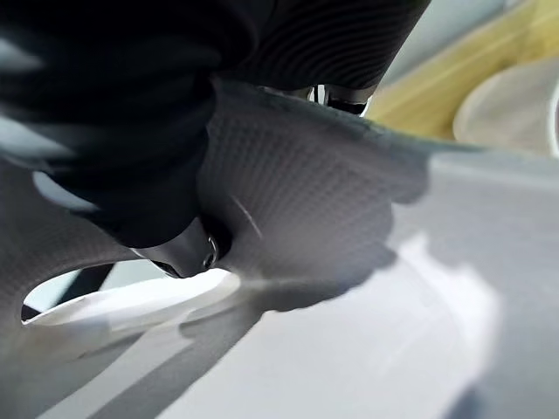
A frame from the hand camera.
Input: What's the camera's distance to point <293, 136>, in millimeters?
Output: The depth is 77 millimeters.
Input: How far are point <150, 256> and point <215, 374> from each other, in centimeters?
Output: 4.3 centimeters
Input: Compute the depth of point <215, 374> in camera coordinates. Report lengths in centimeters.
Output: It's roughly 8.8 centimeters from the lens.
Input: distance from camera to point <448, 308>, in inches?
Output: Around 3.3 inches.
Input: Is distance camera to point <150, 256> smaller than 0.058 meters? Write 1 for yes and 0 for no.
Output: 0
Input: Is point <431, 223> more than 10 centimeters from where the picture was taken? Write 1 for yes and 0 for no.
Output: 0
